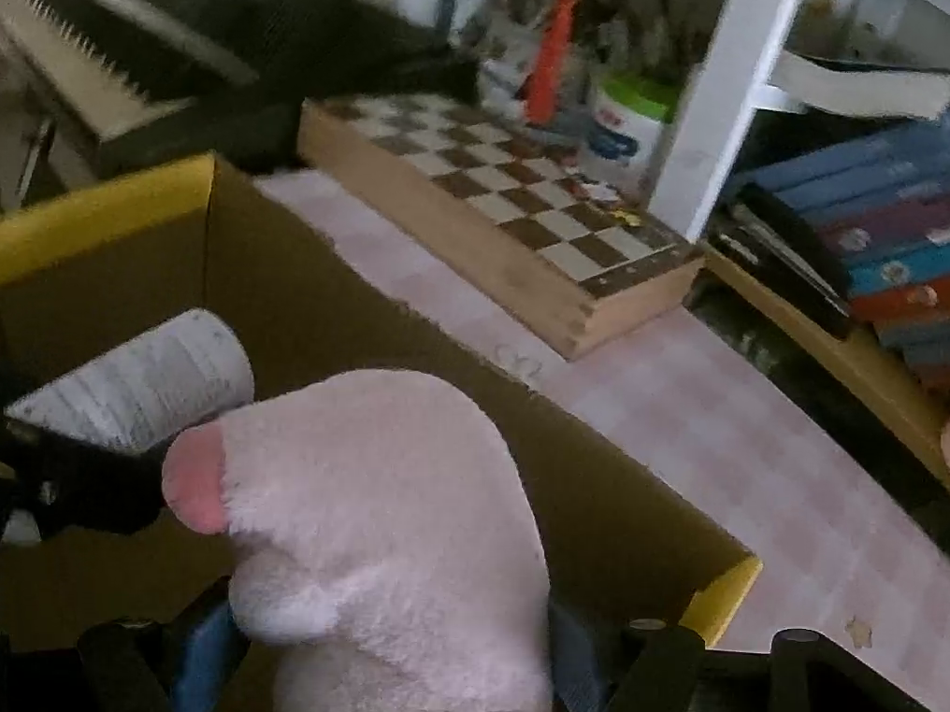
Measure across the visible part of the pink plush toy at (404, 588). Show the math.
Actual size ≈ 5.5 cm
Endpoints: (252, 641), (543, 541)
Size in the image = sqrt((543 - 252)^2 + (641 - 541)^2) = 308 px
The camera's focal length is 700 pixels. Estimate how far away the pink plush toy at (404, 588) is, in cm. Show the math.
Depth = focal length * actual size / size in the image = 700 * 5.5 / 308 = 12.5 cm
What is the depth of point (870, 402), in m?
0.396
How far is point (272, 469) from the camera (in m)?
0.121
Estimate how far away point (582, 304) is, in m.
0.372
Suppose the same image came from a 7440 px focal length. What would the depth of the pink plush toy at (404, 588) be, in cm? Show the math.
Depth = focal length * actual size / size in the image = 7440 * 5.5 / 308 = 132.9 cm
